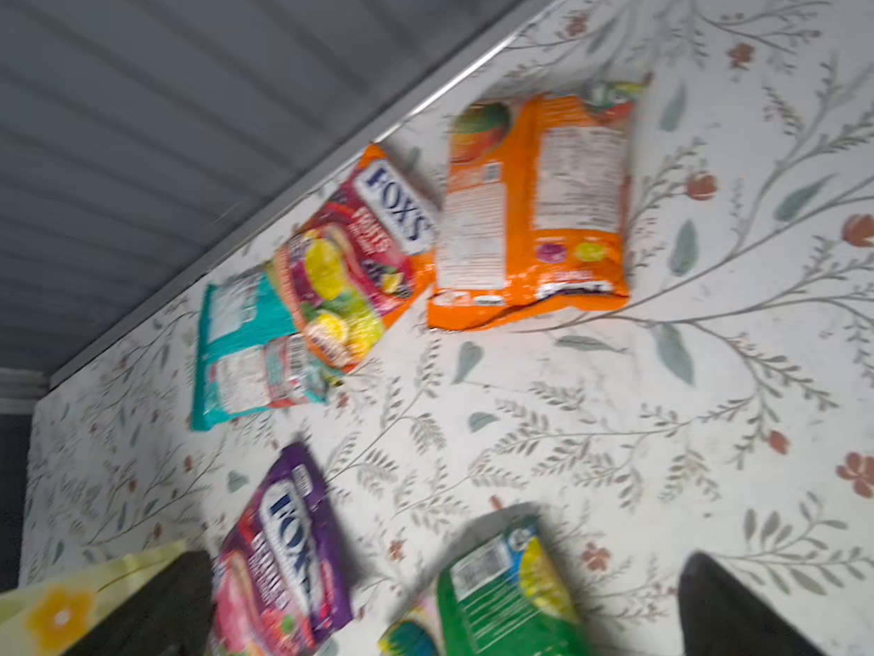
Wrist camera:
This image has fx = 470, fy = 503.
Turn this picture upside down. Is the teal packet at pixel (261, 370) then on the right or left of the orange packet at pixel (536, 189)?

right

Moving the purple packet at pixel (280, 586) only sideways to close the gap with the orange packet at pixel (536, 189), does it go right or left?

right

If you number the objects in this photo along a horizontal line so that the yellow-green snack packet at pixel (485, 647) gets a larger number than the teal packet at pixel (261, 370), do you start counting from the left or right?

left

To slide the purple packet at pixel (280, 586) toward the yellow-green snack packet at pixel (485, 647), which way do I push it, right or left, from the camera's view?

right

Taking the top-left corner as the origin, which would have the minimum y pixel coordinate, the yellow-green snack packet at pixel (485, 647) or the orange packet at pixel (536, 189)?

the orange packet

